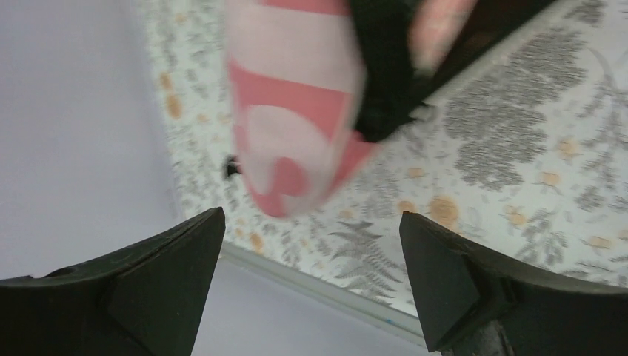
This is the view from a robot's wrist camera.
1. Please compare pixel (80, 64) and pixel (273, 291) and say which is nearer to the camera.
pixel (80, 64)
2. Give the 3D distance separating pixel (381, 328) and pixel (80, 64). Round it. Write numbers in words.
fifty-nine centimetres
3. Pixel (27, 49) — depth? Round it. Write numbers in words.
forty centimetres
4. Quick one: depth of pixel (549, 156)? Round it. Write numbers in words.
twenty-seven centimetres
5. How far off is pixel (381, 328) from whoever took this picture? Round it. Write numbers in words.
forty-eight centimetres
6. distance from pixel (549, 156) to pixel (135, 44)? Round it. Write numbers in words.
fifty-eight centimetres
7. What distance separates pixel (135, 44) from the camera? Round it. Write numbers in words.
fifty-one centimetres
